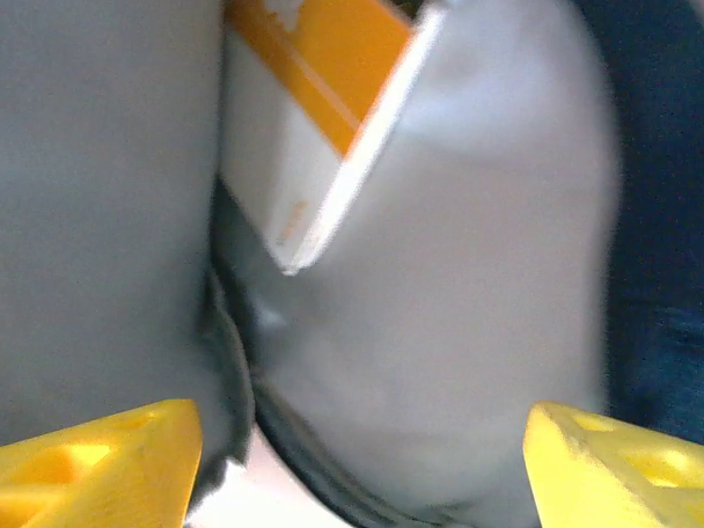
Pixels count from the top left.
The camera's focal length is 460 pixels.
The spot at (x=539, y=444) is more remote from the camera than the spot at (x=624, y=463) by 2.1 centimeters.
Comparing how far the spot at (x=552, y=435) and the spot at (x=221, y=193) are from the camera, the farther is the spot at (x=221, y=193).
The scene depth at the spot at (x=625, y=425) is 7.9 centimeters.
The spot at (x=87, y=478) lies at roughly 6.3 centimeters from the camera.
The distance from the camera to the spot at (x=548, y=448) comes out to 8.4 centimeters.
